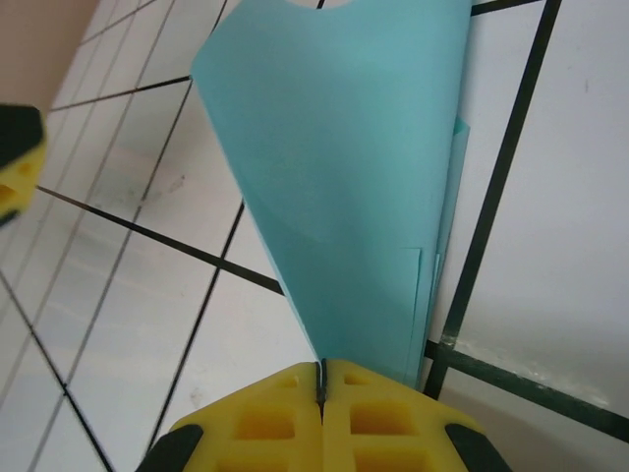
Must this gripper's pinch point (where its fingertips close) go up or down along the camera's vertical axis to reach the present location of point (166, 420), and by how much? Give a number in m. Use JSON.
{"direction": "down", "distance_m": 0.037}

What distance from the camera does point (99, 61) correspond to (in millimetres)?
425

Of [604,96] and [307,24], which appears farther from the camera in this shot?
[307,24]

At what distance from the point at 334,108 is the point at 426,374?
0.317ft

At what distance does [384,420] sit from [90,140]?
37.2cm

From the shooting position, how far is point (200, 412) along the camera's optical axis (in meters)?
0.068

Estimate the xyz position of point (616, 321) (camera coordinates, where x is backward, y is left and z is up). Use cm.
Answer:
(-7.4, -5.9, -1.6)

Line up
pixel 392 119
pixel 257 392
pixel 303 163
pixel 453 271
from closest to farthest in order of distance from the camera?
pixel 257 392 → pixel 453 271 → pixel 392 119 → pixel 303 163

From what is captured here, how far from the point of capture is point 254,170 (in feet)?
0.547

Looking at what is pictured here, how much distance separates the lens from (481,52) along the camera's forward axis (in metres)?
0.113

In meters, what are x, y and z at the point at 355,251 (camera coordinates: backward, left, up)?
(-0.118, -0.013, -0.003)

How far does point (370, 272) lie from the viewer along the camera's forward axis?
11.3 cm

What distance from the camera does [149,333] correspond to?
0.594 feet

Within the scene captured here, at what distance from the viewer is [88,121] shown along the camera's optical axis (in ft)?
1.229

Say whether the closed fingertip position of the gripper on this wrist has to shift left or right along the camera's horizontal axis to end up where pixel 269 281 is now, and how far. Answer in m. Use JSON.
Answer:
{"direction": "left", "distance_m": 0.018}

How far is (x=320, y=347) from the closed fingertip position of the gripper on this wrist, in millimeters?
24

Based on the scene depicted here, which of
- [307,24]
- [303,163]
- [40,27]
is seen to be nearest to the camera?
[303,163]

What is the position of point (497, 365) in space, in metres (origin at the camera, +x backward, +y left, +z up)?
(-0.085, -0.041, -0.028)

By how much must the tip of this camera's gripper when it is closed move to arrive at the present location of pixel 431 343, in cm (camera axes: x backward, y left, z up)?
(-0.3, -2.7, 0.9)

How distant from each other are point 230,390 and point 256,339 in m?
0.020

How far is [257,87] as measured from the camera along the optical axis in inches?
7.35

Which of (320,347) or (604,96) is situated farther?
(320,347)

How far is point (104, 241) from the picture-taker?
25.2cm

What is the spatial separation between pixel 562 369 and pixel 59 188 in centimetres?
42.0

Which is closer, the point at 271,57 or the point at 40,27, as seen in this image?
the point at 271,57

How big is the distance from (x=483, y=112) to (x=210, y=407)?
0.099m

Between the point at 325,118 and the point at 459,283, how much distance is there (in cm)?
8.1
